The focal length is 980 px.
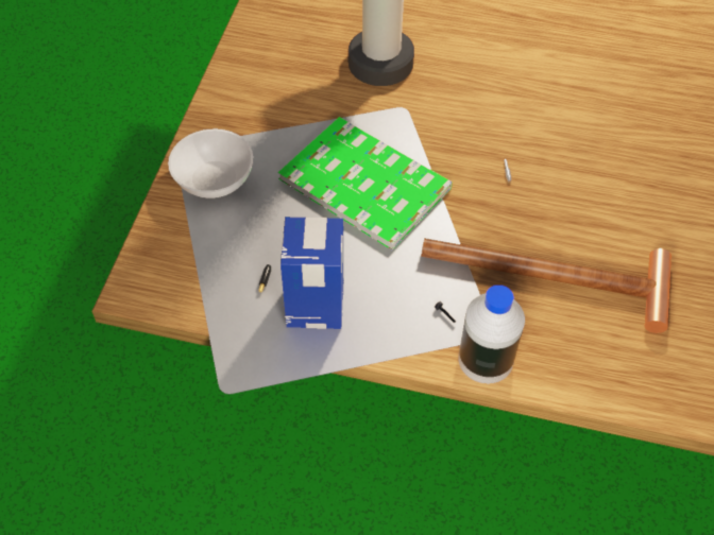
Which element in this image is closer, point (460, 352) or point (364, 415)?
point (460, 352)

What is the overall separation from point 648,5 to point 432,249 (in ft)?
2.02

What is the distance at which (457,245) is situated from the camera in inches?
49.09

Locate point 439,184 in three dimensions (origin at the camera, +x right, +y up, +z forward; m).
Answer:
(0.111, 0.112, 1.321)

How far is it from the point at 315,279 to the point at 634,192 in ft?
1.60

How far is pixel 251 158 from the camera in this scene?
1311mm

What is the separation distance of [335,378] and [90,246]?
0.68m

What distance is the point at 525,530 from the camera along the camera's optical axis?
1921 mm

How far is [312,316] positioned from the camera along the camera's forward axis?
46.53 inches

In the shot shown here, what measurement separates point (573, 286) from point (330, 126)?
0.41 meters

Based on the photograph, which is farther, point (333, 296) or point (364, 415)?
point (364, 415)

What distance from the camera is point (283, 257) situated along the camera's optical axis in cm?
110.1

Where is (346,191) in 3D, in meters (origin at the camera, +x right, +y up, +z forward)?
(-0.014, 0.102, 1.312)

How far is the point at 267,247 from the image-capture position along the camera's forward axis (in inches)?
50.20

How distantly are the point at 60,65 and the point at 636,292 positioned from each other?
195.6 cm

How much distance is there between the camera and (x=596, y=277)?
1.22m

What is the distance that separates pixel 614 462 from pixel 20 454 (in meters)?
1.22

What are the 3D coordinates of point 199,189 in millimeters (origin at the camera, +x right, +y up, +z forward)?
(-214, 106, 1326)

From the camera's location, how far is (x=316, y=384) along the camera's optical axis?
6.906 feet

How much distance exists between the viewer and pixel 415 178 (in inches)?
52.20
